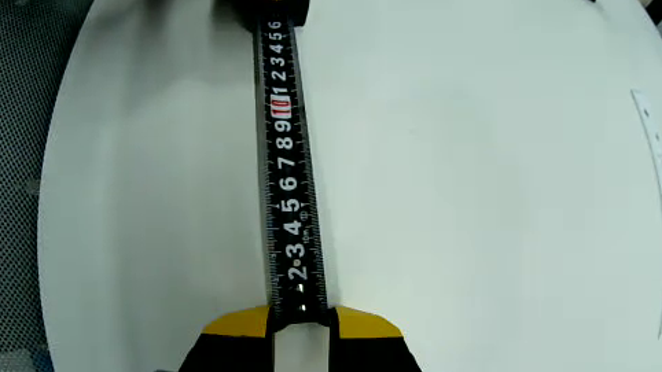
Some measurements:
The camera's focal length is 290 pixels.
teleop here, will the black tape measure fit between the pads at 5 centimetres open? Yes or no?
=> yes
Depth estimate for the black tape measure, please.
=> 10.9 centimetres
